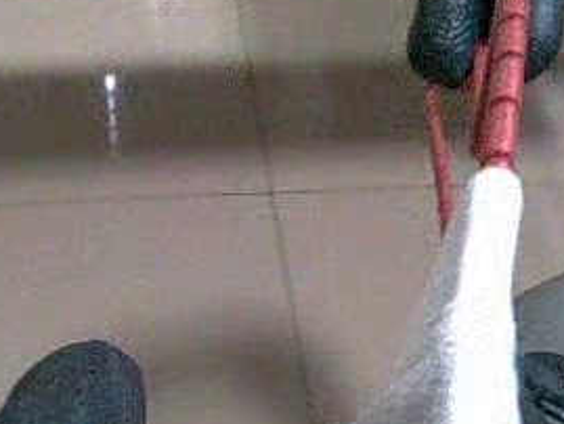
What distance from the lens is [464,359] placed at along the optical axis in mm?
94

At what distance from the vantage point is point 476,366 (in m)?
0.088

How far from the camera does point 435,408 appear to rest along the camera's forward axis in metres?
0.081

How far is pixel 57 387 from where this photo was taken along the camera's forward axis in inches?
3.19

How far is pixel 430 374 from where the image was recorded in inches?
3.46

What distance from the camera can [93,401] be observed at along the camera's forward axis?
0.258ft

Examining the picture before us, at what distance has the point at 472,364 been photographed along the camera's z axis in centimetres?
9.0

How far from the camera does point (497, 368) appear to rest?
3.43 inches

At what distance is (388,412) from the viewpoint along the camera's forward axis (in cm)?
8.3
